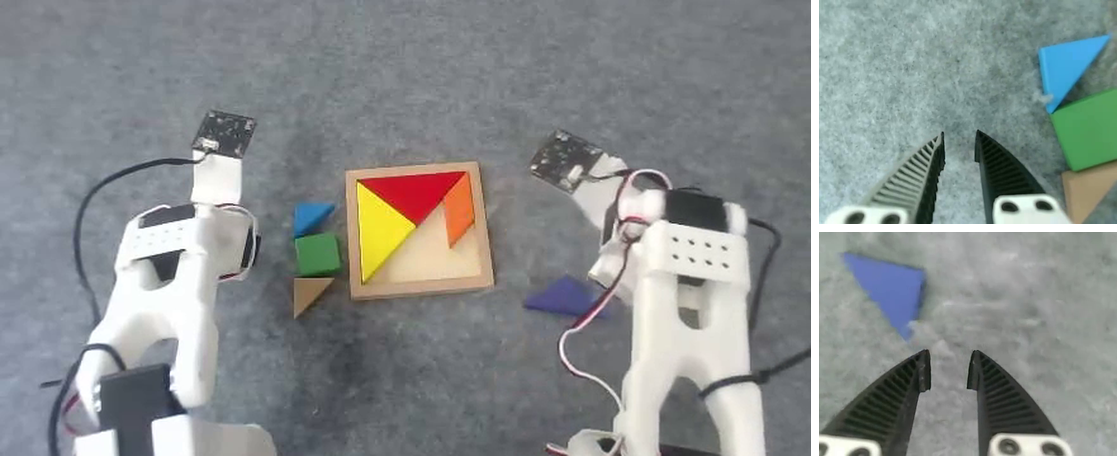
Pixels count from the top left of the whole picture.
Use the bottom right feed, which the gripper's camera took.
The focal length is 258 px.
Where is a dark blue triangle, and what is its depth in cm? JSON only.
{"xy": [891, 289], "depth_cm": 16.2}
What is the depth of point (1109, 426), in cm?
23.8
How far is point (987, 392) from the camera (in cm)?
10.0
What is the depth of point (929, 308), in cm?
17.1
